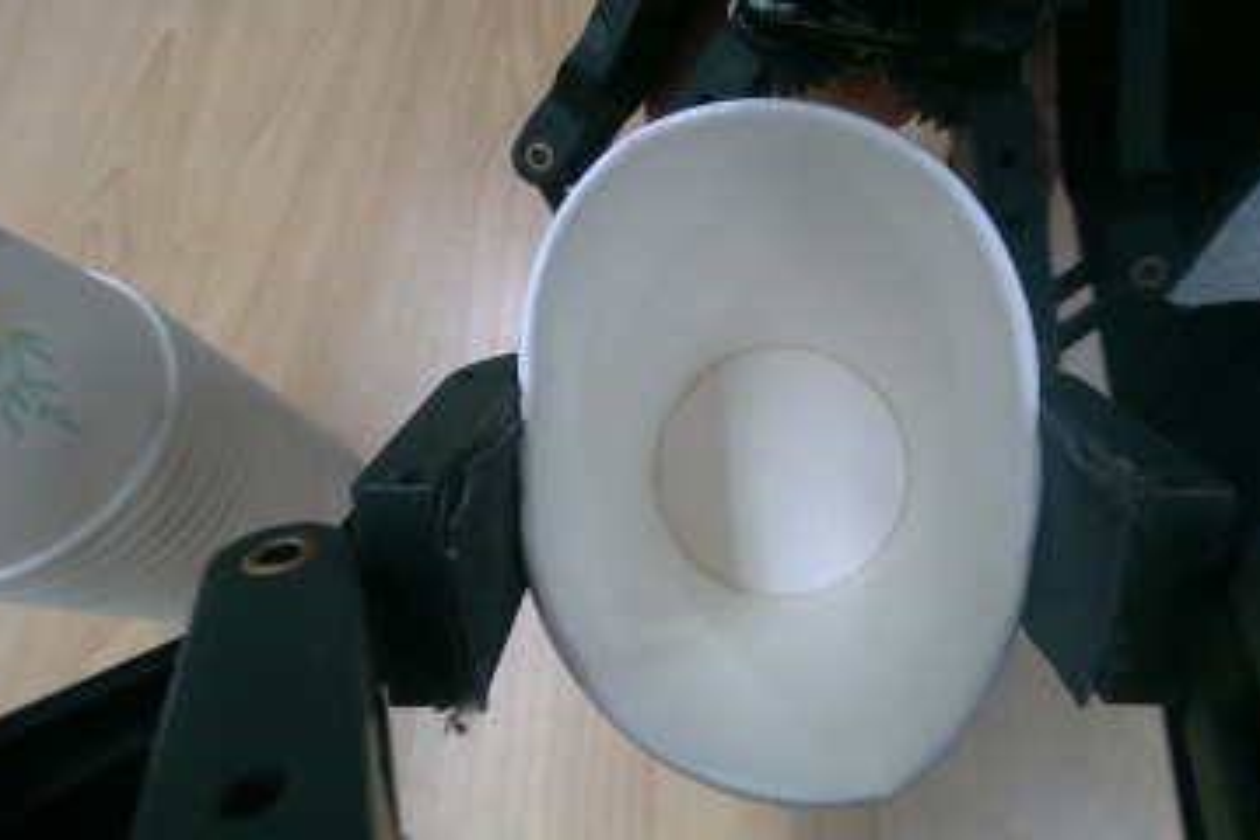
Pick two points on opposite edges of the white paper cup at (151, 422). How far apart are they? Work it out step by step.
Physical size ≈ 7.2 cm
Opposite edges: (124, 613), (167, 315)
Size in the image = sqrt((167 - 124)^2 + (613 - 315)^2) = 301 px
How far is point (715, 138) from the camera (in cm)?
9.8
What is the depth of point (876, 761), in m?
0.09
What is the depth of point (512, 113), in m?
0.31
